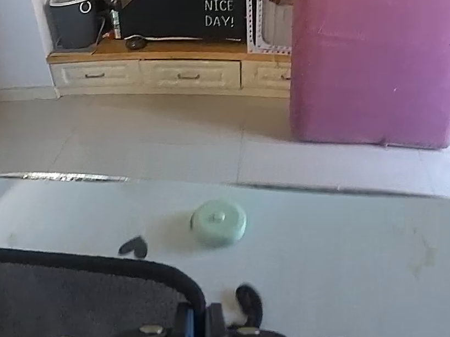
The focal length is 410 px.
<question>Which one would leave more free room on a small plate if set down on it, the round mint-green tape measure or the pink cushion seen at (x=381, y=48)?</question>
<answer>the round mint-green tape measure</answer>
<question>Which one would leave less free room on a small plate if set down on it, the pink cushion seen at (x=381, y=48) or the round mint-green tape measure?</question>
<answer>the pink cushion</answer>
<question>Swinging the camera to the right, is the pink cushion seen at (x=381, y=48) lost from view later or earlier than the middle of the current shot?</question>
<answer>later</answer>
